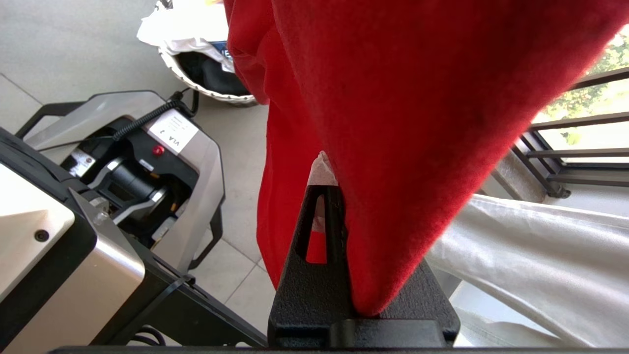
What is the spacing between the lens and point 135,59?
1.106 metres

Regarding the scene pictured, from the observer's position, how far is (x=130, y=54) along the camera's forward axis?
3.619 feet

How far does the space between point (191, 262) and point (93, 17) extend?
888mm

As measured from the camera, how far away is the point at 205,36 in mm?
823

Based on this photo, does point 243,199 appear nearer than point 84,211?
No

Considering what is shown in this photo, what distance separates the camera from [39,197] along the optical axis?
27.9 centimetres

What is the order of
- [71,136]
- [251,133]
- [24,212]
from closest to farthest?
[24,212], [71,136], [251,133]

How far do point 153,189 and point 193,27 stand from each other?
48.0 cm

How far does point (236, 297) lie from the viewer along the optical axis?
1.241 m

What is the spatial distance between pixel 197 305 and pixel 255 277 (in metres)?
0.967

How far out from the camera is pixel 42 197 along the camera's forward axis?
28.3 centimetres

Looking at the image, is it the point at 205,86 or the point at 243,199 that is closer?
the point at 205,86

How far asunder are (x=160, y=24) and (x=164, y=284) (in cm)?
75.0

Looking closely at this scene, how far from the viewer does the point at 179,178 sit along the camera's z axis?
3.116 feet

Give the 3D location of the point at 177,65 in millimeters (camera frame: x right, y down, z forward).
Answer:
(-370, -308, 859)

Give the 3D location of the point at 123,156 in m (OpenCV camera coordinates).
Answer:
(-0.559, -0.067, 0.932)

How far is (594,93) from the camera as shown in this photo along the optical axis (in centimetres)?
75.9

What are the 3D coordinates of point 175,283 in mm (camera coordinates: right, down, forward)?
(-136, 103, 314)

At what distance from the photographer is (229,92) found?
0.868 metres

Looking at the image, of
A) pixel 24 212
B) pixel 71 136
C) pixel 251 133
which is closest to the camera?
pixel 24 212

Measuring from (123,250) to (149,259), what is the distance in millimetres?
27

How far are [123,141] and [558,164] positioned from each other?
1.350 meters
